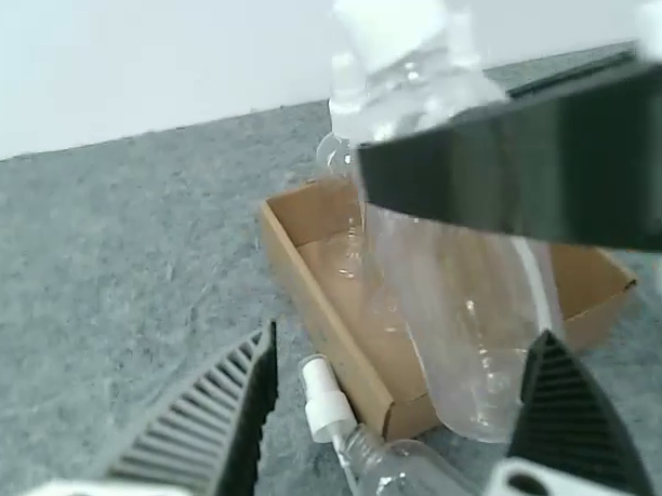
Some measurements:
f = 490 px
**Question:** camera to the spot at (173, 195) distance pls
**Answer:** Approx. 39.8 cm

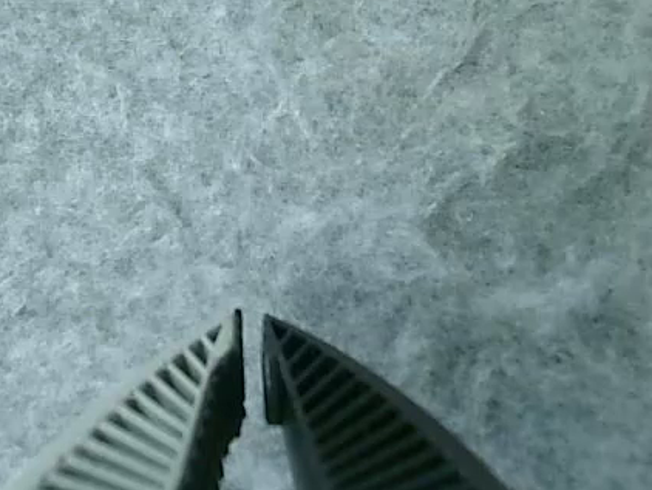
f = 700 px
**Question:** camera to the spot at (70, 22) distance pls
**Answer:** Approx. 19.9 cm

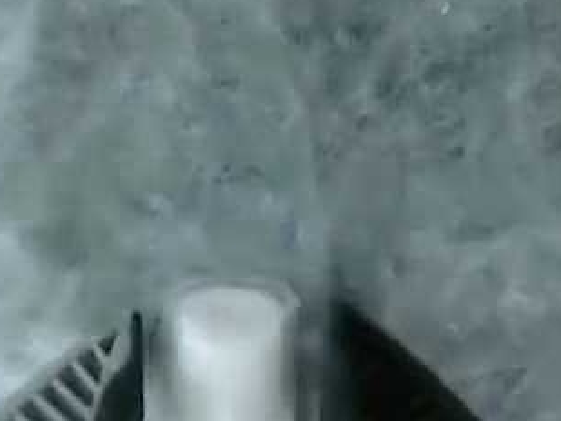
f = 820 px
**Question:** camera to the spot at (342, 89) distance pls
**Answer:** Approx. 11.4 cm

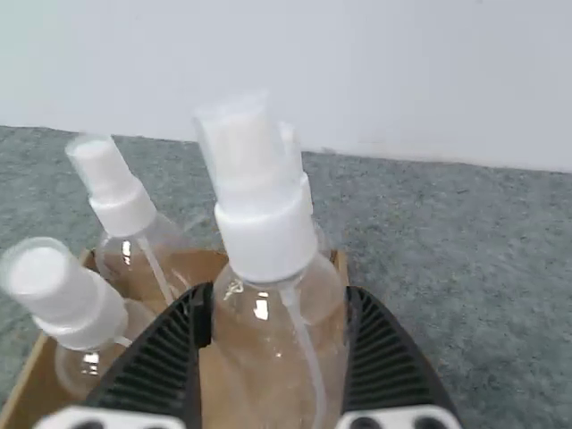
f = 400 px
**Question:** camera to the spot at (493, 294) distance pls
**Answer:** Approx. 29.2 cm

